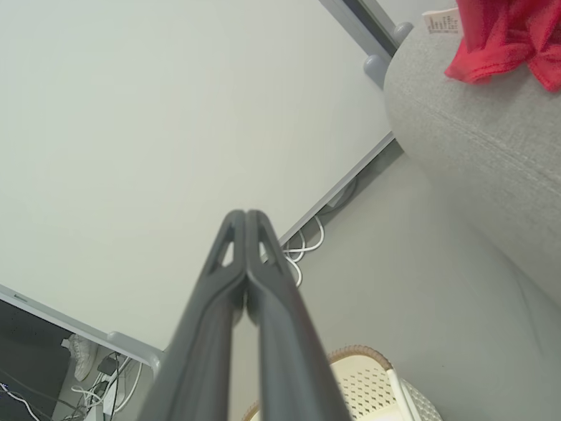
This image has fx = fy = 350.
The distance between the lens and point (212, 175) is 76.6 cm.
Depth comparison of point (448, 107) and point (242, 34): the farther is point (242, 34).
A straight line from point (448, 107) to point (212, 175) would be 54.4 cm long.
